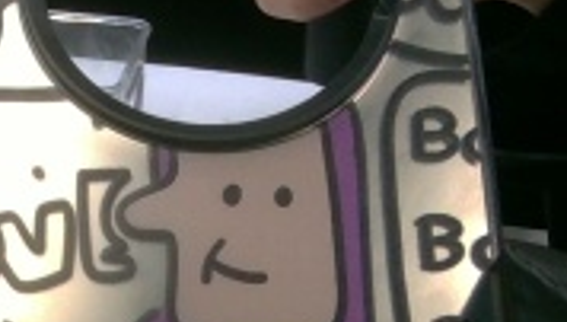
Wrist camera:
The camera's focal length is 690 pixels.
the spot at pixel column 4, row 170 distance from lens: 8.3 cm
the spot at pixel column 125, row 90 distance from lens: 31.2 cm
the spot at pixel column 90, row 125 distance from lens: 8.7 cm
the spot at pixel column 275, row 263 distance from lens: 8.6 cm
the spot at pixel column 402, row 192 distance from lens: 9.2 cm
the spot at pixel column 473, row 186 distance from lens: 9.3 cm
